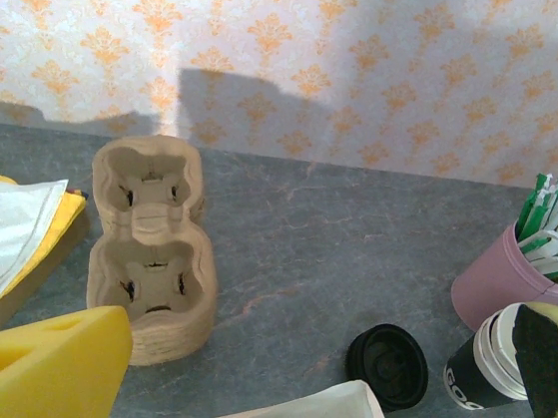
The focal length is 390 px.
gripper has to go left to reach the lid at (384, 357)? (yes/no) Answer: no
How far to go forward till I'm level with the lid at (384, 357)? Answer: approximately 10.1in
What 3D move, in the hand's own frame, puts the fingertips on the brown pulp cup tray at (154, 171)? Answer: left 7.4in / down 4.5in / forward 13.1in
